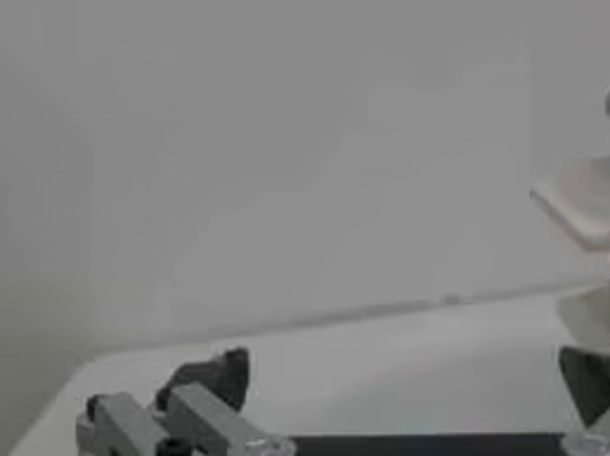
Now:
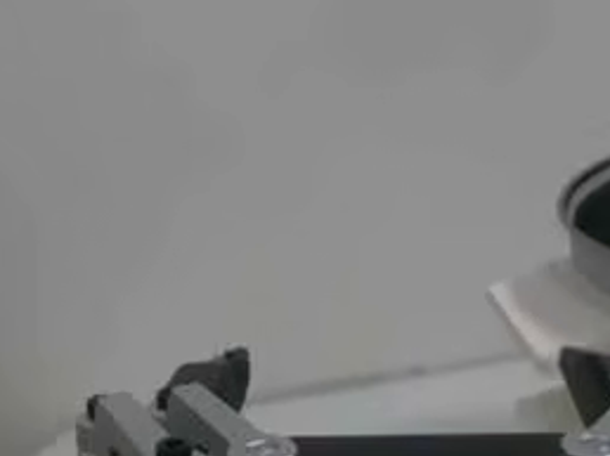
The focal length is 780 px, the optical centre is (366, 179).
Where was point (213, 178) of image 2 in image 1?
[259, 100]
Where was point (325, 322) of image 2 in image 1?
[364, 248]
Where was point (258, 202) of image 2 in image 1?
[302, 125]
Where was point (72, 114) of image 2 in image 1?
[122, 33]
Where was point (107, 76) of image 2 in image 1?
out of view
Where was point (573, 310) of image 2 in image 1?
out of view
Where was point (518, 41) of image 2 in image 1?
out of view
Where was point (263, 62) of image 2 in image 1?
out of view
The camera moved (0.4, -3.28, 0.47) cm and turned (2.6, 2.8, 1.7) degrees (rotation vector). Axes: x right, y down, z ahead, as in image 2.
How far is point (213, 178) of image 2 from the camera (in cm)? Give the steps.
Match in image 1: (259, 100)
Lens distortion: small
Corrected for the turn = (259, 100) rotated by (-2.6, -2.8, -1.7) degrees = (219, 139)
Disparity in y = 139 − 178 = -39 px
Pixels from centre = 139 − 179 = -40 px
Depth = (focal length × move down − pixels from centre × move ahead) ÷ disparity = (780 × (-3.28) − (-40) × 0.47) ÷ (-39) = (-2558.4 − (-18.8)) ÷ (-39) = -2539.6 ÷ (-39) = 65.1 cm
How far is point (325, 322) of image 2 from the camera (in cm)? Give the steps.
Match in image 1: (364, 248)
Lens distortion: small
Corrected for the turn = (364, 248) rotated by (-2.6, -2.8, -1.7) degrees = (328, 285)
Disparity in y = 285 − 322 = -37 px
Pixels from centre = 285 − 179 = 106 px
Depth = (focal length × move down − pixels from centre × move ahead) ÷ disparity = (780 × (-3.28) − 106 × 0.47) ÷ (-37) = (-2558.4 − 49.82) ÷ (-37) = -2608.22 ÷ (-37) = 70.5 cm
